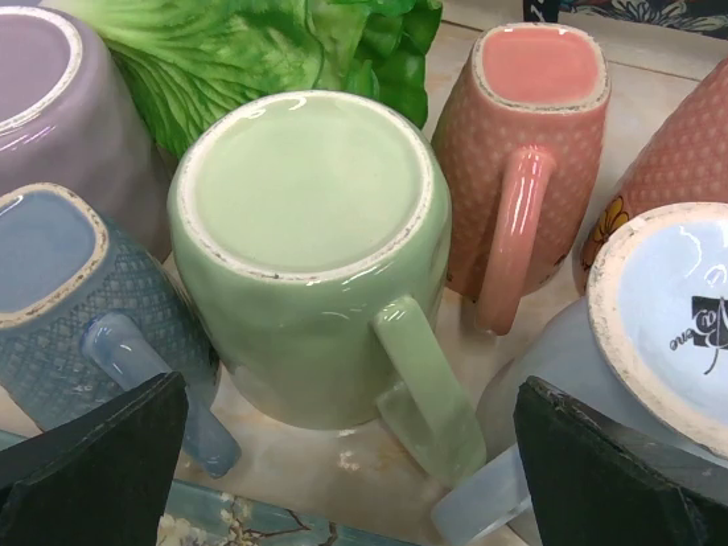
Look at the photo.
Which way to the pink mug located at (x=519, y=128) from the tool tip, left or right?
right
can u tell if the pale blue mug located at (x=77, y=317) is left or right of gripper
left
Report the distance the green mug located at (x=309, y=208) lies ahead of the fingertips along the gripper's heading. Report lengths in centimeters.
around 4.1 centimetres
Give the horizontal offset in the image from the fingertips to the green mug located at (x=309, y=208). Report lengths in centimeters.
1.0 centimetres left
What's the remaining forward stroke to the pink mug located at (x=519, y=128)? Report lengths in centimeters.
around 7.4 centimetres
